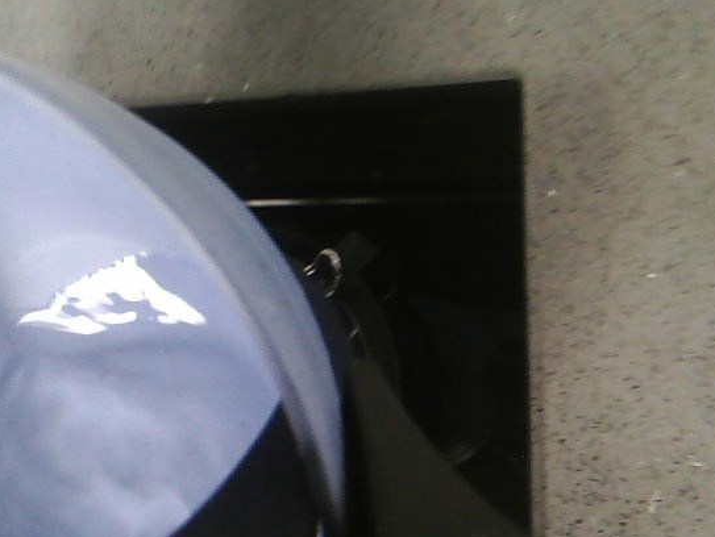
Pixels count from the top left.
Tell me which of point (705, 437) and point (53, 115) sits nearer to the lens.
point (53, 115)
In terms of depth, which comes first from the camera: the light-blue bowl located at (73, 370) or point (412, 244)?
the light-blue bowl located at (73, 370)
